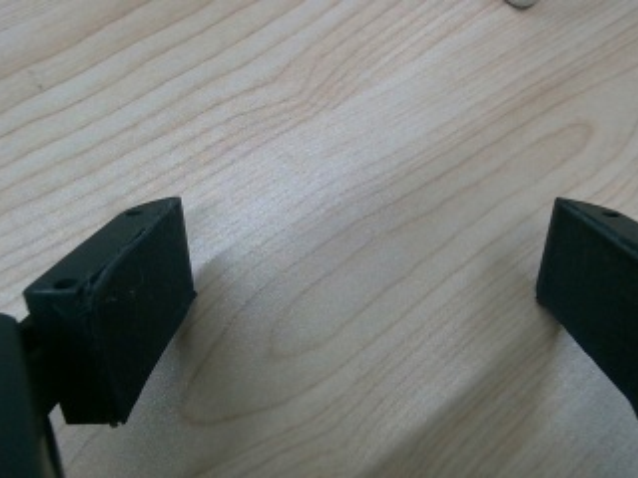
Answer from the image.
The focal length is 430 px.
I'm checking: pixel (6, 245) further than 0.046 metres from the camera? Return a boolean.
true
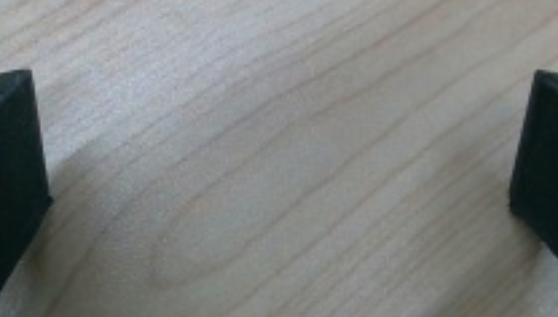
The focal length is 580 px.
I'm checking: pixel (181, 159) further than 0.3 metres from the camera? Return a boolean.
false
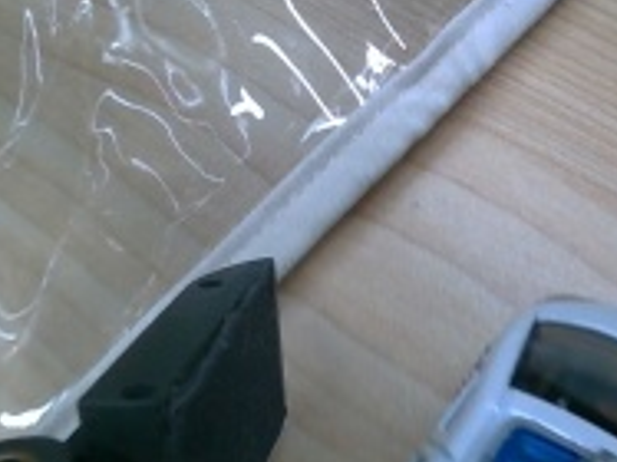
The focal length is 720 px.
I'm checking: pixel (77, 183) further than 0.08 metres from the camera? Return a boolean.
true
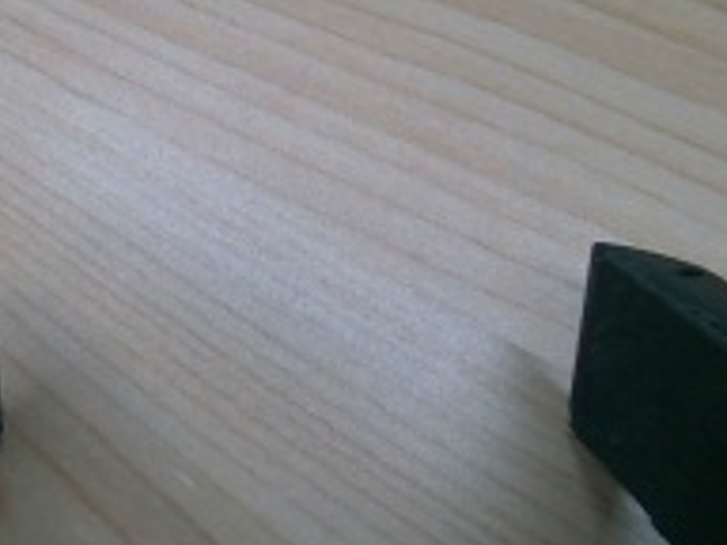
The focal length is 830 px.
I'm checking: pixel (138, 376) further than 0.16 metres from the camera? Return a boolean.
false
